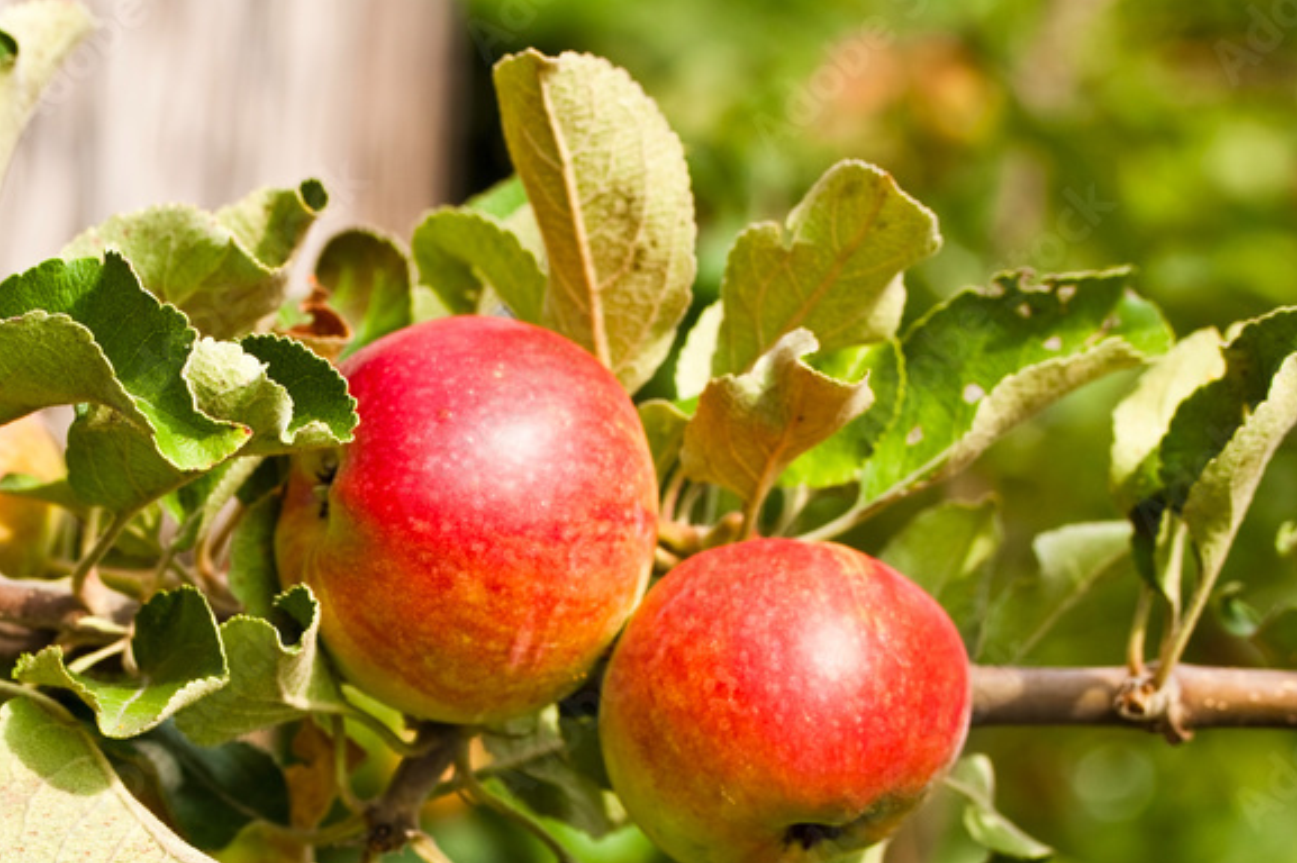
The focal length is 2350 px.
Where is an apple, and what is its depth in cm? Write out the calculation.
Location: (477, 520)
Edge pixels: (419, 713), (531, 326)
Size in the image = sqrt((531 - 419)^2 + (713 - 326)^2) = 403 px
Real size: about 7.1 cm
Distance from the camera = focal length * real size / size in the image = 2350 * 7.1 / 403 = 41.4 cm
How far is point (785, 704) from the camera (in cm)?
41.0
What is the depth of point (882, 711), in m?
0.414
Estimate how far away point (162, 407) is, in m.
0.387
